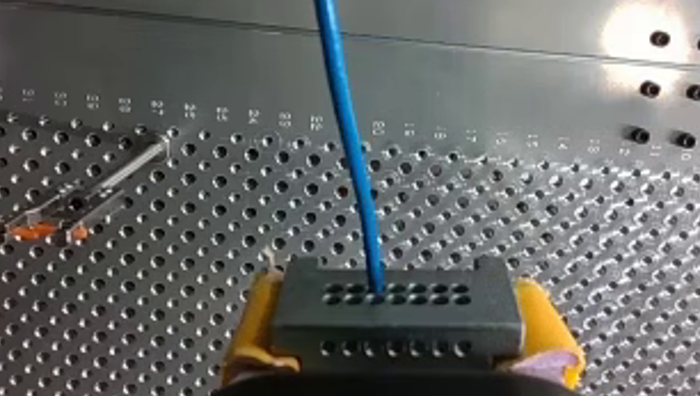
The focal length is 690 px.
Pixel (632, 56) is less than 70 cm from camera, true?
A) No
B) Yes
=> B) Yes
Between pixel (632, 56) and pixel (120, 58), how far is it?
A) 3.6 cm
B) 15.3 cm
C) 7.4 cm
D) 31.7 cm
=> D) 31.7 cm
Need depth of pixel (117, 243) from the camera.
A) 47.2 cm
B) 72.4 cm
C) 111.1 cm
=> A) 47.2 cm
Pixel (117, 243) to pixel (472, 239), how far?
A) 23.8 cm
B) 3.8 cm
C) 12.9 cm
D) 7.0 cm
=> A) 23.8 cm
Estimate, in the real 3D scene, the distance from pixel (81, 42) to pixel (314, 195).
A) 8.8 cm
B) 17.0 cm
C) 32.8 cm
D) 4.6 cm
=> B) 17.0 cm
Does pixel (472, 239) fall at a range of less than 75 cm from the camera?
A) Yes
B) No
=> A) Yes
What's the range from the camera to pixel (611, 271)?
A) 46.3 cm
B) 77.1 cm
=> A) 46.3 cm
